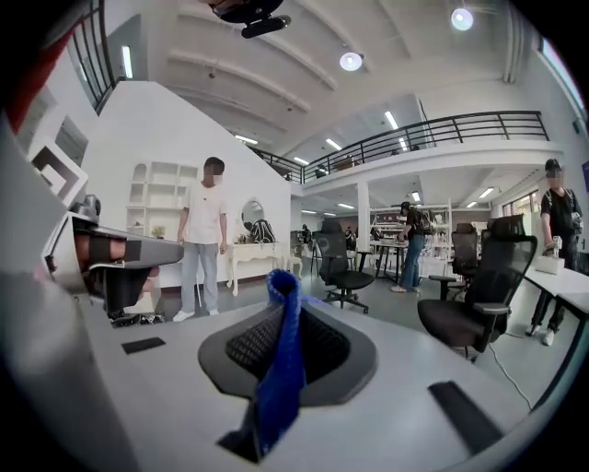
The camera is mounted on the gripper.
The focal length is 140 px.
> Need the farther of the spot at pixel column 220, row 302 and the spot at pixel column 293, row 123 from the camera. Answer in JSON.
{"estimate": "spot at pixel column 293, row 123"}
> Order the spot at pixel column 417, row 283 and the spot at pixel column 193, row 220 by distance to the camera: which is closest? Answer in JSON.
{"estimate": "spot at pixel column 193, row 220"}
> the depth at the spot at pixel column 211, row 301 (meters)? Answer in JSON.
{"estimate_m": 1.33}
> How far from the spot at pixel column 211, row 301 is the spot at pixel column 417, row 283 (meters)? Answer in JSON.
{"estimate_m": 3.22}
> I want to know how far the spot at pixel column 274, row 226 is from the camera. (Unit: meters) Answer in JSON.
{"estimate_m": 2.90}
> Say the depth of the spot at pixel column 408, row 155. (Unit: meters) Answer in JSON.
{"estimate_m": 2.45}
